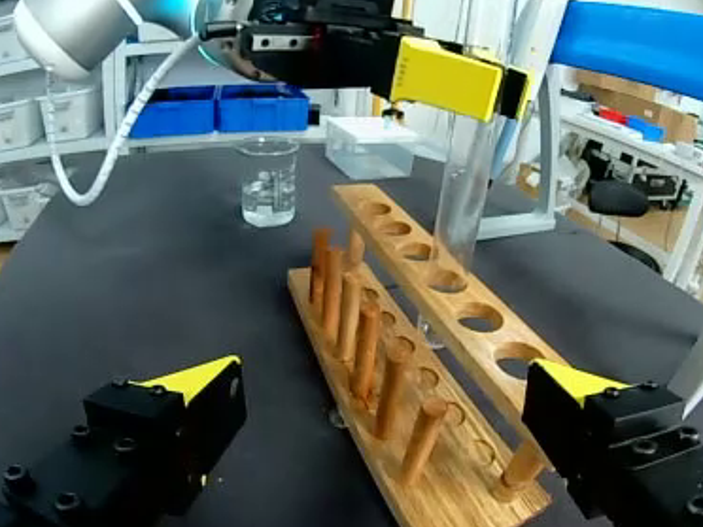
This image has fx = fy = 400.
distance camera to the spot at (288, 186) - 0.406 m
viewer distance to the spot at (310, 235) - 0.409 m
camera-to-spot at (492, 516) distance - 0.148 m
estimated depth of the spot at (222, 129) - 1.614 m
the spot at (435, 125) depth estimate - 2.558 m
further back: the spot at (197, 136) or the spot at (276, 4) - the spot at (197, 136)
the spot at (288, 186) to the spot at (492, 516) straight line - 0.349 m
